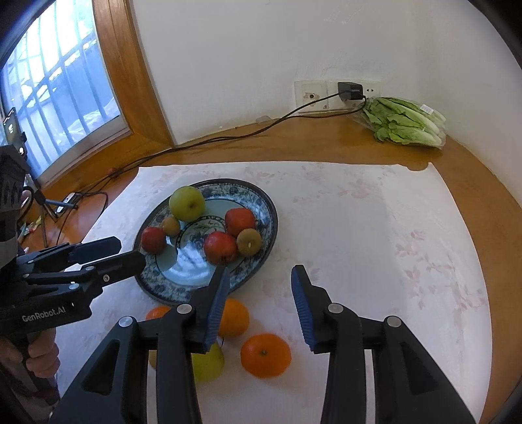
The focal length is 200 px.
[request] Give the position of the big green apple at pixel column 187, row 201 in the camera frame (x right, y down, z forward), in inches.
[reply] (-3.3, -0.9, 8.5)
